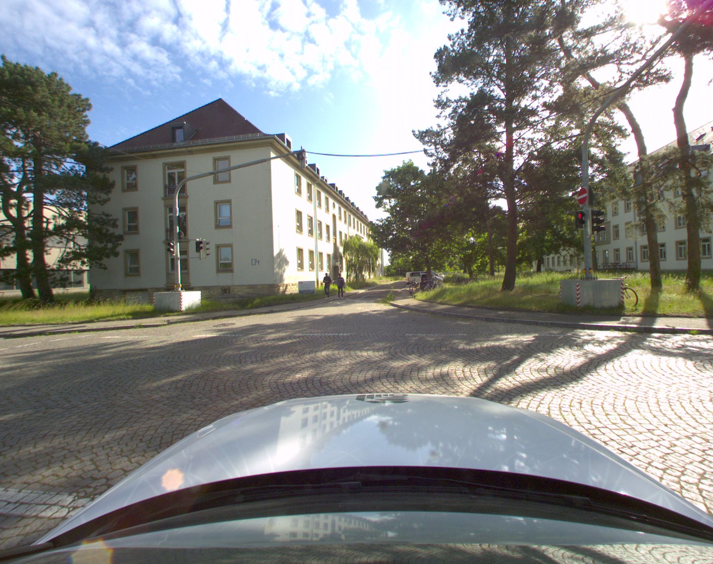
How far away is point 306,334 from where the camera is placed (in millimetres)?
8523

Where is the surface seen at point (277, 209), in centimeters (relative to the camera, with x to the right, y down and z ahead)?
(-618, -572, 2559)

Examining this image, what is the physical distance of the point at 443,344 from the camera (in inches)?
259

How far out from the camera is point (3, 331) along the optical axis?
1253 cm

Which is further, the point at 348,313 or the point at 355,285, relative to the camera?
the point at 355,285

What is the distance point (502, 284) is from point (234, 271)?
19.6 meters

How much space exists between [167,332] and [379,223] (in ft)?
79.3

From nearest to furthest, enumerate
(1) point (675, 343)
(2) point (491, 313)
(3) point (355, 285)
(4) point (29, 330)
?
(1) point (675, 343)
(2) point (491, 313)
(4) point (29, 330)
(3) point (355, 285)

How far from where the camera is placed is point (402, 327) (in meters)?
9.03

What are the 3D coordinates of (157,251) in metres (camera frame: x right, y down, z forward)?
(-16.12, -2.47, 27.03)

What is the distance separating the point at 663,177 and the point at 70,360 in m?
18.4

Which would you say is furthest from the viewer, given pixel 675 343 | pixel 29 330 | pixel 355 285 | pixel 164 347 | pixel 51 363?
pixel 355 285

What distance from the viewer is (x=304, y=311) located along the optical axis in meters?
14.8

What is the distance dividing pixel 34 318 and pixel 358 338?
14.9 meters

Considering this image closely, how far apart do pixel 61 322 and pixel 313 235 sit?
73.1 ft

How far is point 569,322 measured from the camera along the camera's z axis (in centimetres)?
865

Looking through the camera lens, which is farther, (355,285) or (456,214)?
(355,285)

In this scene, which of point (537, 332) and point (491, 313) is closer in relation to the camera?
point (537, 332)

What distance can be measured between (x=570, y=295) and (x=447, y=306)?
4.67 metres

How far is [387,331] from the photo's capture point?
8510 millimetres

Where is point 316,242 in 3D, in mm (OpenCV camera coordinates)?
(-4171, -4182, 34308)

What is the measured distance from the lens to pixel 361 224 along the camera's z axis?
59.3 metres

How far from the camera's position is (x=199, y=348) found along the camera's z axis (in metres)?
7.52
